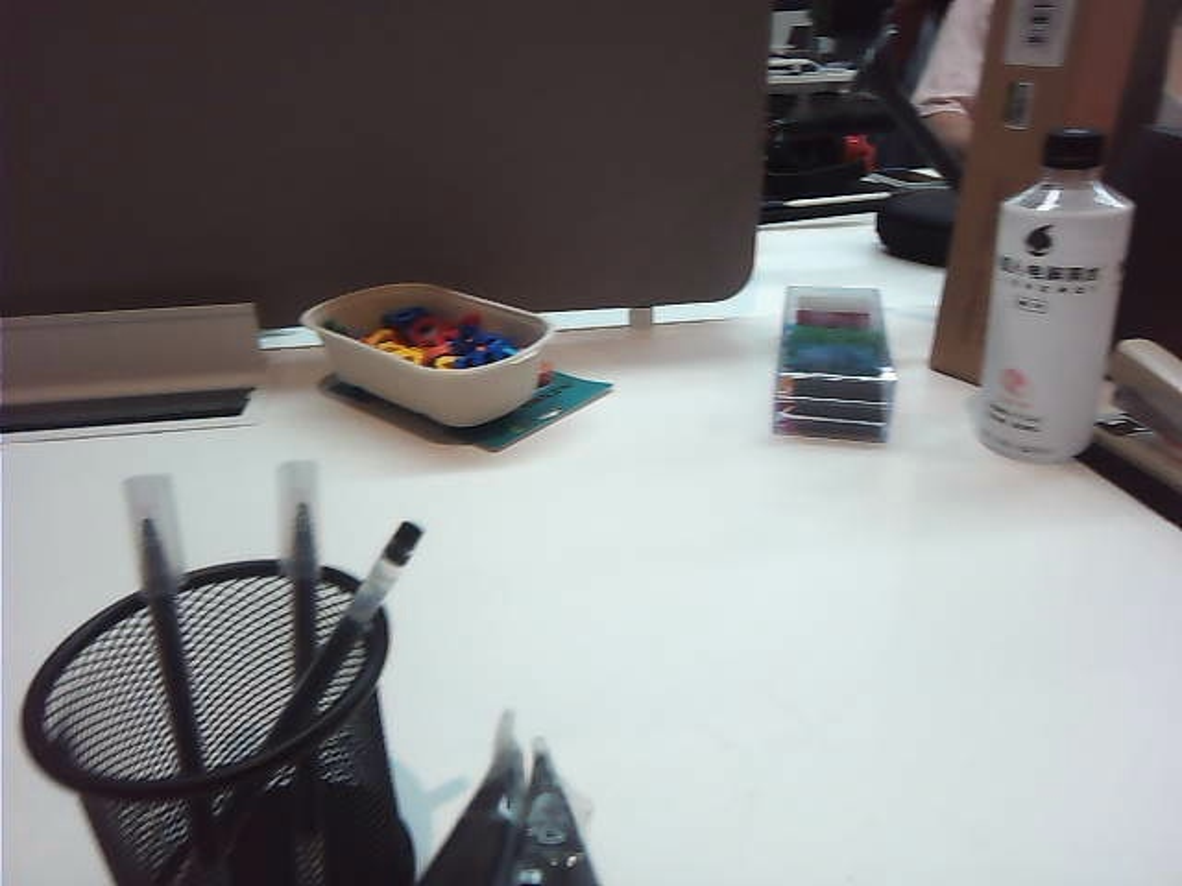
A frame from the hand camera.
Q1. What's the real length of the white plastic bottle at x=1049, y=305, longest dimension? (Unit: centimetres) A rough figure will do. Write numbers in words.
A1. Nineteen centimetres

